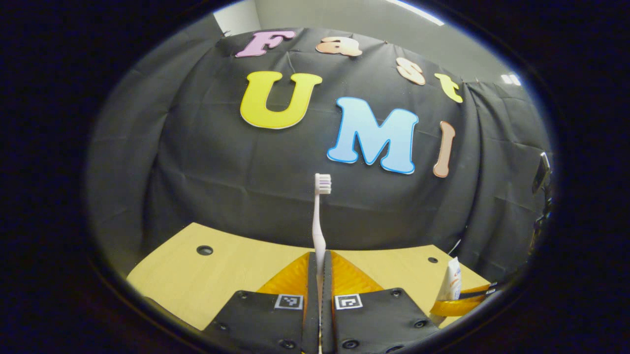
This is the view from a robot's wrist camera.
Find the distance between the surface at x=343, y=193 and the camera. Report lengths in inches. Maybe 23.9in.
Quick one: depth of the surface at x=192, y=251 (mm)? Estimated at 335mm.
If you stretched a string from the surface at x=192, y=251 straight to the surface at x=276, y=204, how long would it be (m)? Around 0.394m, point to point.
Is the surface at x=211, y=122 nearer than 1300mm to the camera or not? yes
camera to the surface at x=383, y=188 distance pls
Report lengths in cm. The camera is 62.5cm from the surface at x=383, y=188.
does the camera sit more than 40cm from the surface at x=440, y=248 yes
